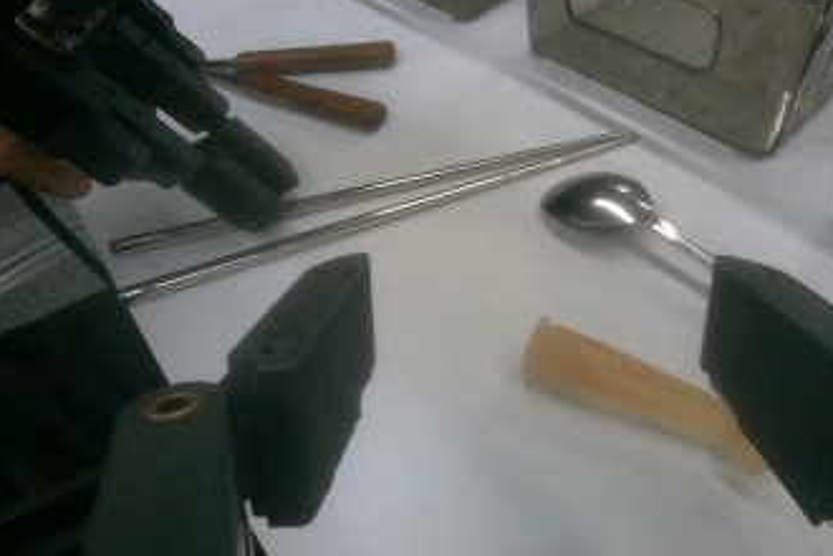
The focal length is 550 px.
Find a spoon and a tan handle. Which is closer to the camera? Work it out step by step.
Spoon: at (599, 200), depth ≈ 23.1 cm
Tan handle: at (584, 370), depth ≈ 17.7 cm
Depths: 17.7 < 23.1
Answer: tan handle
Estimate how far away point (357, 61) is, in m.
0.323
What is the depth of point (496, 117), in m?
0.287
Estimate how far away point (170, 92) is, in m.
0.227
